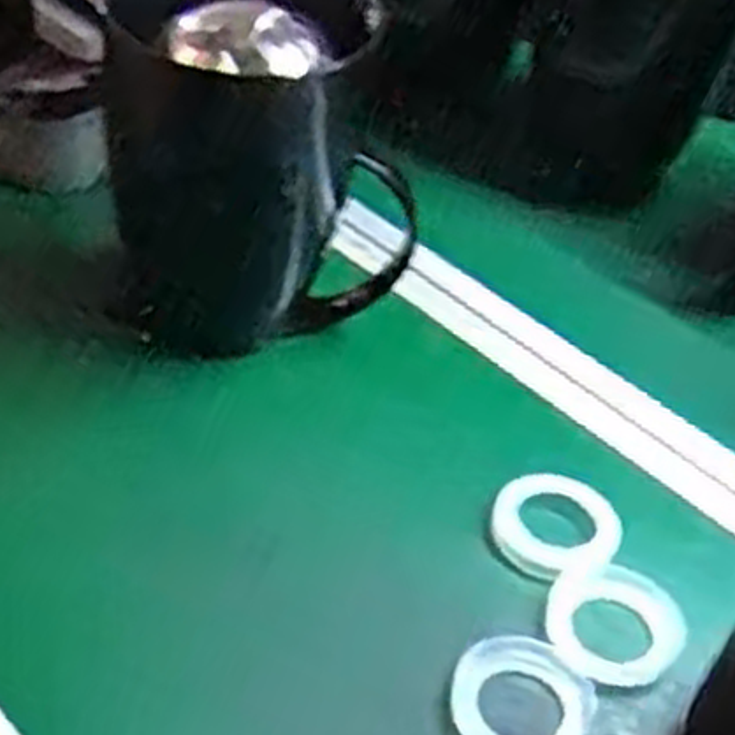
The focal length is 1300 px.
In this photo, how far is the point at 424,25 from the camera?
99.9 centimetres

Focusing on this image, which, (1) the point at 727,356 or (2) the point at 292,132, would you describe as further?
(1) the point at 727,356

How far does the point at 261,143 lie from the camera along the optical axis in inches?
27.86

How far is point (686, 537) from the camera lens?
631 mm

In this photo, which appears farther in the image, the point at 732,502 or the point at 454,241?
the point at 454,241

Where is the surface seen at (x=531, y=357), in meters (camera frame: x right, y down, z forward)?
(0.090, -0.005, 0.723)

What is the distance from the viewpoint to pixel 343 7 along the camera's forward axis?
2.010 feet

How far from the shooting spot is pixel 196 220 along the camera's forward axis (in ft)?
2.552

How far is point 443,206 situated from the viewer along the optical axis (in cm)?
84.3

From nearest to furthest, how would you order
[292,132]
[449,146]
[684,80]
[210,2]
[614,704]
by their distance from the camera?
[614,704]
[210,2]
[292,132]
[684,80]
[449,146]

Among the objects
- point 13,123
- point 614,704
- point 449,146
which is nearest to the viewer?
point 614,704

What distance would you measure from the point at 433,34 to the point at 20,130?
0.354 meters

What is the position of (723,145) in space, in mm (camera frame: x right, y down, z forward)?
(247, -155, 919)

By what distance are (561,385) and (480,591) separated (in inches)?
5.66

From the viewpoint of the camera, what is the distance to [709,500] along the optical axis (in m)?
0.675

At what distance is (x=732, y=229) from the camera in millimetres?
909

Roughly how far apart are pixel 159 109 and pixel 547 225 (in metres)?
0.252

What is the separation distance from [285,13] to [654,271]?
0.303m

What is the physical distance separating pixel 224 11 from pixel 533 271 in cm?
29.8

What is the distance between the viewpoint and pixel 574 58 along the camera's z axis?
90.8 centimetres

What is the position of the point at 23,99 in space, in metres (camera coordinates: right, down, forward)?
(-0.209, -0.163, 0.775)

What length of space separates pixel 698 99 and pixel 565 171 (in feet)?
0.563

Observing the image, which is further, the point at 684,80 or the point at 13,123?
the point at 684,80
